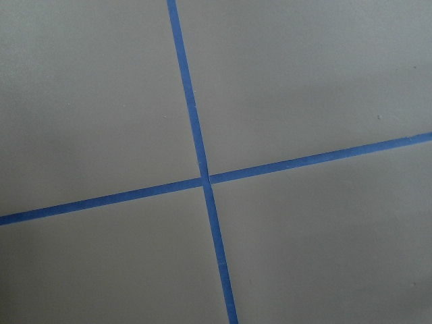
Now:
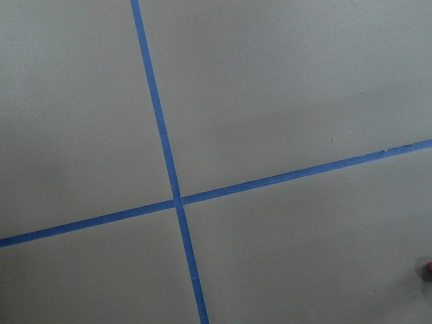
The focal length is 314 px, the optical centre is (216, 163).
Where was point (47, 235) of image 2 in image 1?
[60, 212]
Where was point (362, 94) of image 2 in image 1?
[414, 67]
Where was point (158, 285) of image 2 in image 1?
[182, 270]
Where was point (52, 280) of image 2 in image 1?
[65, 261]
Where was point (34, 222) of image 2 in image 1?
[46, 197]
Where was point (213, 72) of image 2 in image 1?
[249, 36]
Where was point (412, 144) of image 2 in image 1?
out of view
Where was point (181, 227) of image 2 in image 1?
[208, 208]
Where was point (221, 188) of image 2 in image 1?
[254, 167]
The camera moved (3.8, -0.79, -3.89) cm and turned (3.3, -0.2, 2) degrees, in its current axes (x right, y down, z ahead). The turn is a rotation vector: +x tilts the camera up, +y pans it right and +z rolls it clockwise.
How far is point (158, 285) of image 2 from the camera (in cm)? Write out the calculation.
In image 1: (182, 270)
Lens distortion: small
Without the rotation = (182, 270) rotated by (-3.3, 0.2, -2) degrees = (187, 292)
Disparity in x = 187 − 158 = 29 px
Pixels from centre = 187 − 216 = -29 px
Depth = (focal length × move right − pixels from centre × move ahead) / disparity = (314 × 3.8 − (-29) × (-3.89)) / 29 = (1193.2 − 112.81) / 29 = 1080.39 / 29 = 37.3 cm
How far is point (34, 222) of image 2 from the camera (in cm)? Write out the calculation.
In image 1: (46, 197)
Lens distortion: small
Without the rotation = (46, 197) rotated by (-3.3, 0.2, -2) degrees = (48, 221)
Disparity in x = 48 − 34 = 14 px
Pixels from centre = 48 − 216 = -168 px
Depth = (focal length × move right − pixels from centre × move ahead) / disparity = (314 × 3.8 − (-168) × (-3.89)) / 14 = (1193.2 − 653.52) / 14 = 539.68 / 14 = 38.5 cm
